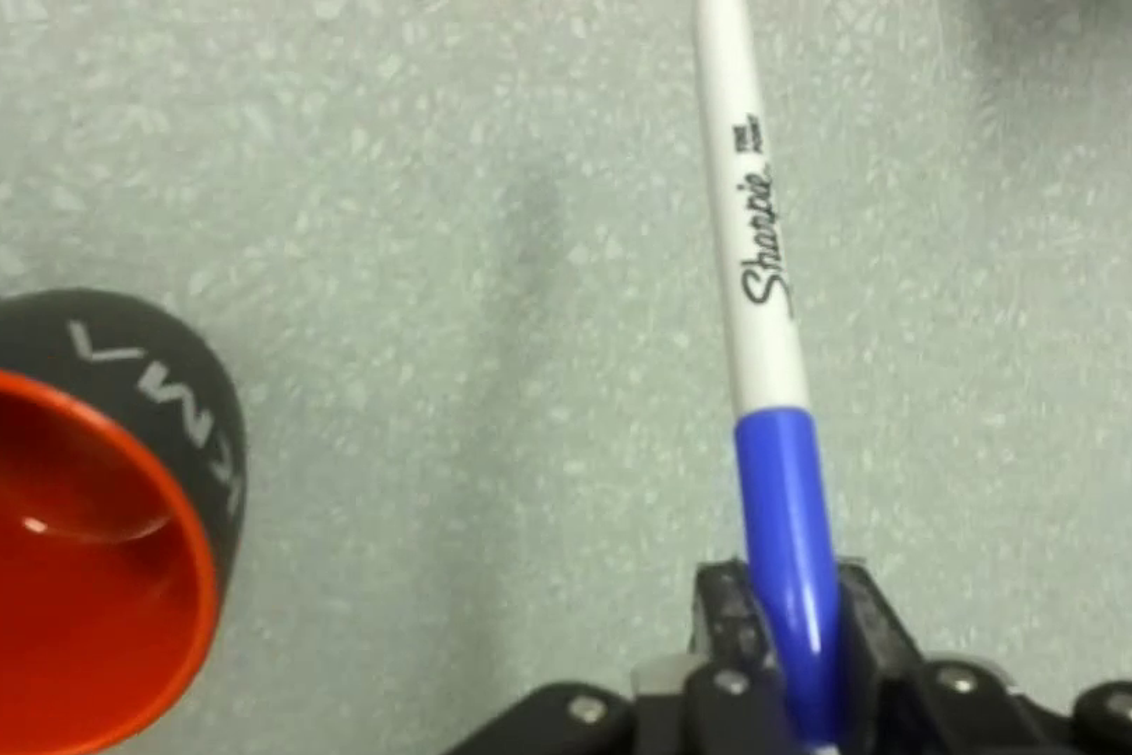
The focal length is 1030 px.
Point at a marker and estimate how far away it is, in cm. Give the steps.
Pixel: (775, 429)
Endpoints: (730, 376), (804, 365)
Apparent span = sqrt((804 - 730)**2 + (376 - 365)**2) = 75 px
Physical span ~ 1.2 cm
Distance = focal length * physical span / apparent span = 1030 * 1.2 / 75 = 16.5 cm
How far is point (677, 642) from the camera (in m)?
0.33
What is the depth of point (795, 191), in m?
0.27
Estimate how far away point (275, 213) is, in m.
0.26
